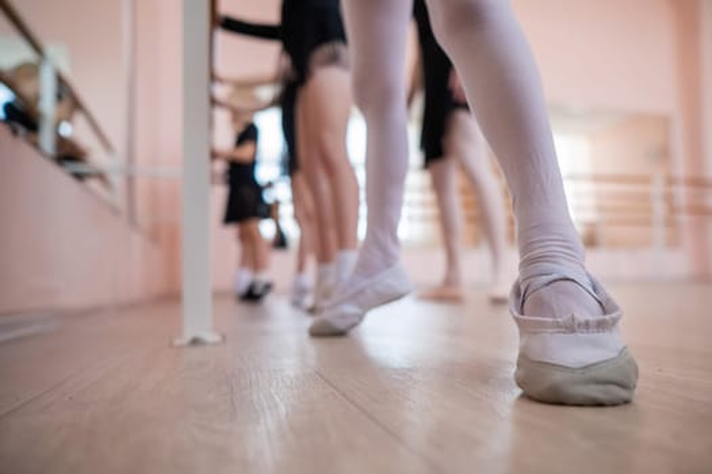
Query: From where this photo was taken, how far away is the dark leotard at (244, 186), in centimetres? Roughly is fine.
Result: 466 cm
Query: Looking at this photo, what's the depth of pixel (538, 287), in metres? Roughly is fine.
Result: 1.68 m
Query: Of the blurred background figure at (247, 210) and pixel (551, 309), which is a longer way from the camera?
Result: The blurred background figure at (247, 210)
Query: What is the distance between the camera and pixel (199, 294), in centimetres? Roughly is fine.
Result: 224 cm
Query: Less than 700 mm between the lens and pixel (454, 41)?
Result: No
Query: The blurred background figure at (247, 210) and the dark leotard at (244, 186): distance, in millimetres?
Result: 157 mm
